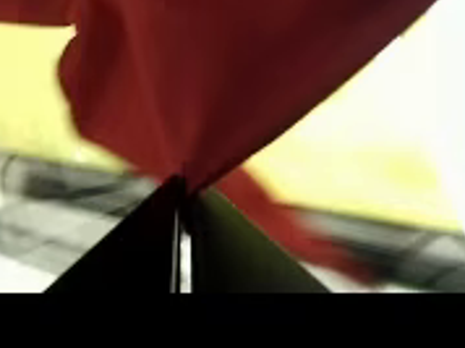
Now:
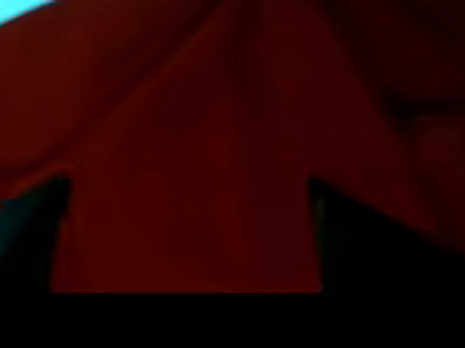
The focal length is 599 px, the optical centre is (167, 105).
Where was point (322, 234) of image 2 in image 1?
on the gripper
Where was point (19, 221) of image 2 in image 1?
on the gripper
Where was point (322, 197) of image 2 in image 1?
on the gripper
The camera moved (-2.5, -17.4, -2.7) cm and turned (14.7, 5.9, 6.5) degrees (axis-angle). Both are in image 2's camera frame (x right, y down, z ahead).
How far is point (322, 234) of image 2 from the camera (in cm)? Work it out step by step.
Same point in image 1: it moves with the camera, so can't triangulate
Depth ~ 18.3 cm
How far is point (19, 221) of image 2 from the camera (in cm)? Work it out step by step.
Same point in image 1: it moves with the camera, so can't triangulate
Depth ~ 16.5 cm
